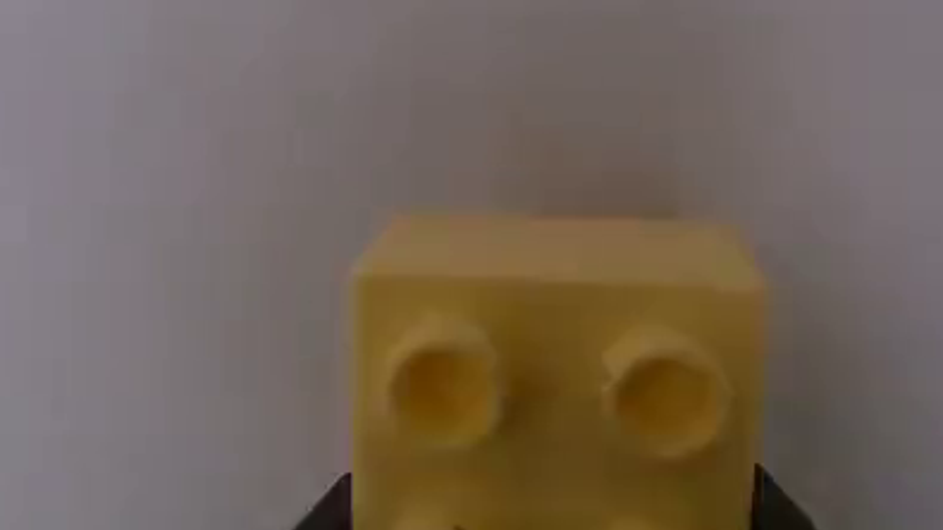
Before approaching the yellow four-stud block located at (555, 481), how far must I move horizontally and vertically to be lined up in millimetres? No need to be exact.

Right by 0 mm, up by 19 mm

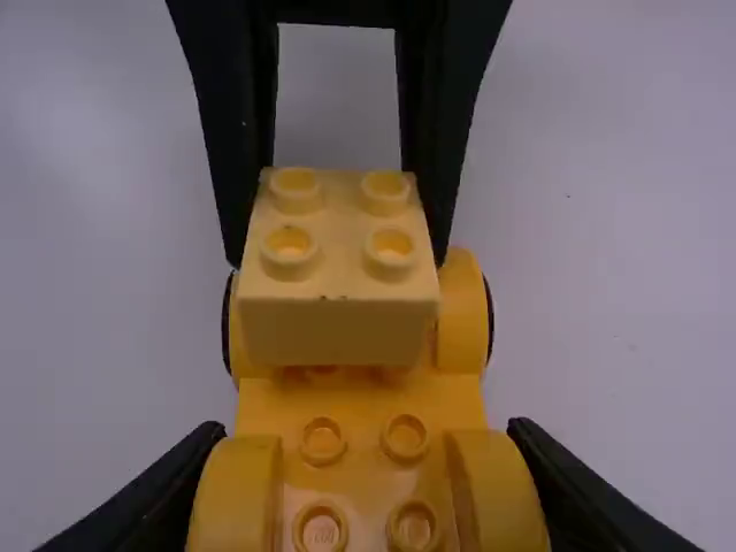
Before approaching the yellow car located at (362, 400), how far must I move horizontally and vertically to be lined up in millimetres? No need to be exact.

Left by 2 mm, up by 13 mm

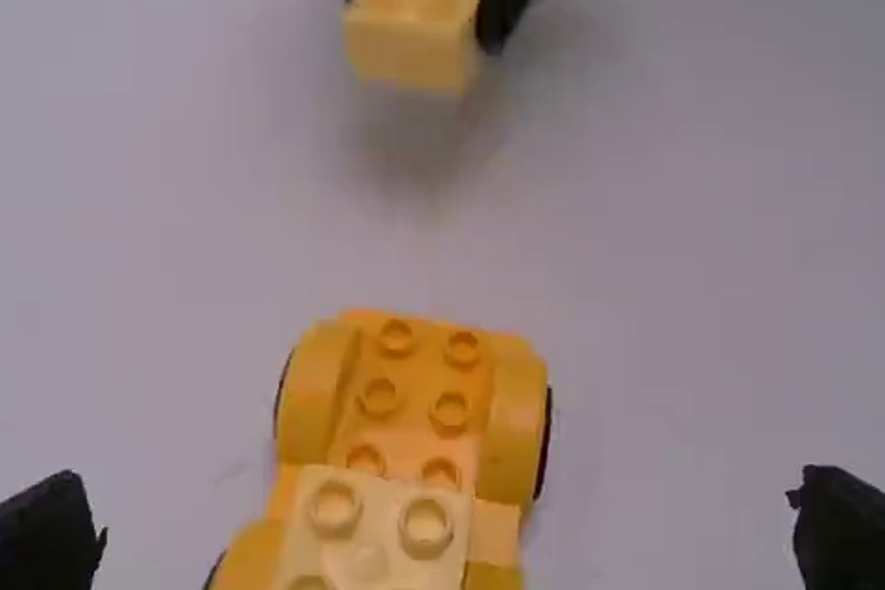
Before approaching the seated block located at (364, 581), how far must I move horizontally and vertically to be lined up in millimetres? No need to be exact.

Left by 14 mm, down by 32 mm

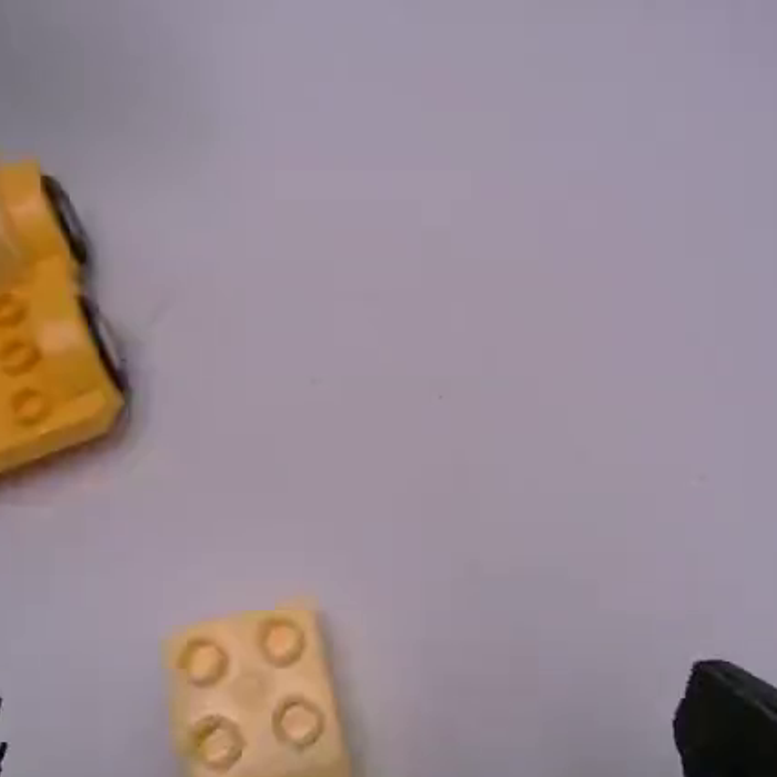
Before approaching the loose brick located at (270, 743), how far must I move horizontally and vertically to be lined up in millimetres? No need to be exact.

Left by 14 mm, down by 40 mm

